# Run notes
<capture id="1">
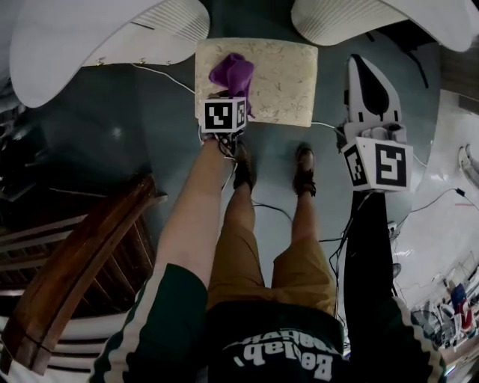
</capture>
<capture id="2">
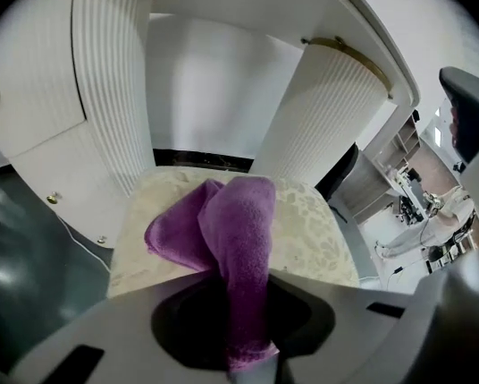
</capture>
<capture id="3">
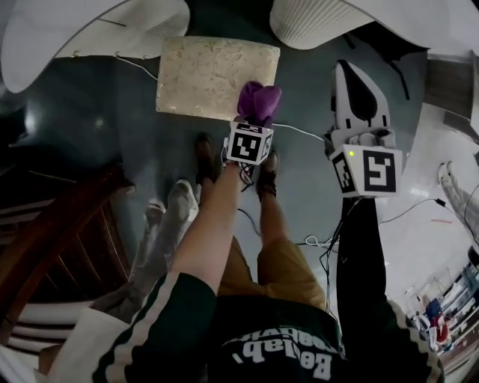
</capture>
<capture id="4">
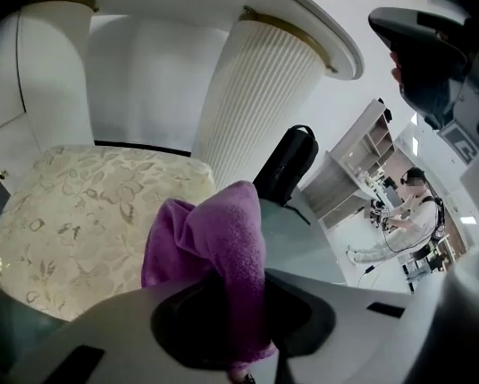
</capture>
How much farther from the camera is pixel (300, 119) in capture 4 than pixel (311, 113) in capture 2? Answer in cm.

47.9 centimeters

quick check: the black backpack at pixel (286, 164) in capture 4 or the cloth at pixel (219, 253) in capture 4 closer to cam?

the cloth

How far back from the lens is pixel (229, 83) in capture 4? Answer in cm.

28.5 centimeters

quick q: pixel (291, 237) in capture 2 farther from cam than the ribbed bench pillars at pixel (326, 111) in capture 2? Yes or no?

no

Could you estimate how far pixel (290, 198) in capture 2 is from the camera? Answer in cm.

20.6 centimeters

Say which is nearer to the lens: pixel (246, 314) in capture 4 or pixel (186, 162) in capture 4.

pixel (246, 314) in capture 4

